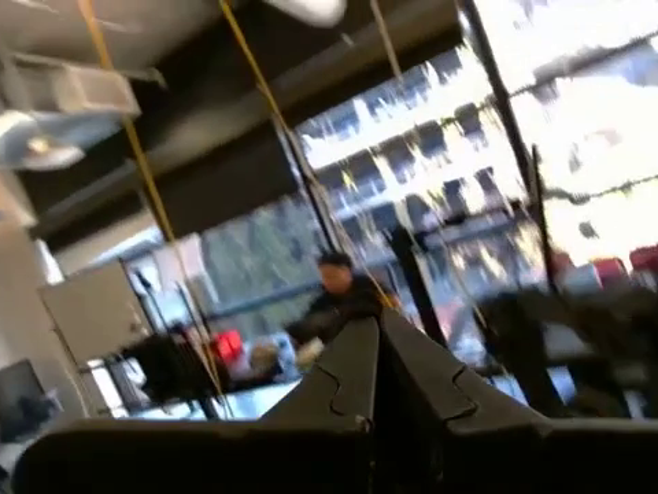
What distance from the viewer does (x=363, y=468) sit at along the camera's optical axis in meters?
0.036

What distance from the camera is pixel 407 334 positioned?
8.6cm

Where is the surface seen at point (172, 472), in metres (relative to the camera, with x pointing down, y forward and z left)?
(0.018, 0.035, 0.013)

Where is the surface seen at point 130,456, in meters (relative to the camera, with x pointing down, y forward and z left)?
(0.017, 0.035, 0.016)

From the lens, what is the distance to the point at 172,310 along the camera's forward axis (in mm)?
3027

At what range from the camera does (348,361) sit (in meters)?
0.074

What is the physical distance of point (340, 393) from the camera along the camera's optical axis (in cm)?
6.4

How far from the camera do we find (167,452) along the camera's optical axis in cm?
3.5

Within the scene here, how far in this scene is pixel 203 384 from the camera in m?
2.799

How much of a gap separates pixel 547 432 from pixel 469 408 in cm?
2.4

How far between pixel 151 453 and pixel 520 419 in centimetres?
4.3

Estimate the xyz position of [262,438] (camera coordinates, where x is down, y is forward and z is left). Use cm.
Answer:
(1.5, 3.5, 0.5)

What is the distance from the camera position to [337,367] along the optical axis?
0.237 feet

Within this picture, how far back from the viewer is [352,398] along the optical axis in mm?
62
